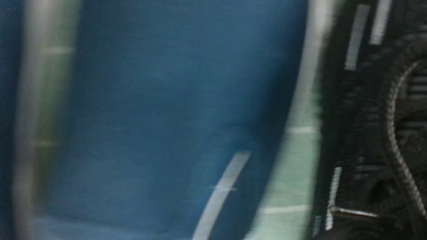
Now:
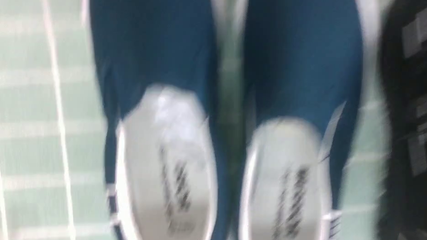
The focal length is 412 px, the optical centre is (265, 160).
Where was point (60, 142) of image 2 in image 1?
out of view
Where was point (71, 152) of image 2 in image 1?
out of view
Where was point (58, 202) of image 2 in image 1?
out of view
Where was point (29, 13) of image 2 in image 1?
out of view
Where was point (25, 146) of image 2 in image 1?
out of view
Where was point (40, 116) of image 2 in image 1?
out of view
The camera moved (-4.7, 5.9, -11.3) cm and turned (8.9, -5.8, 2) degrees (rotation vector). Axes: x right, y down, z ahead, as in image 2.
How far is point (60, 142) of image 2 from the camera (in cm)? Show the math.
Match in image 1: out of view, so can't triangulate
Depth ≈ 30.1 cm
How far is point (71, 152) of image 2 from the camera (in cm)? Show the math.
Match in image 1: out of view, so can't triangulate
Depth ≈ 30.2 cm
